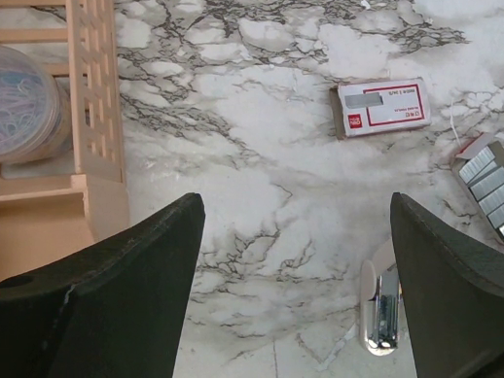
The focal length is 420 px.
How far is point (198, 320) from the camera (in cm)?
27.3
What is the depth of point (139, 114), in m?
0.280
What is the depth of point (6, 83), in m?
0.219
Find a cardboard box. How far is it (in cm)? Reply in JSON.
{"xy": [379, 106], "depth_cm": 30.3}
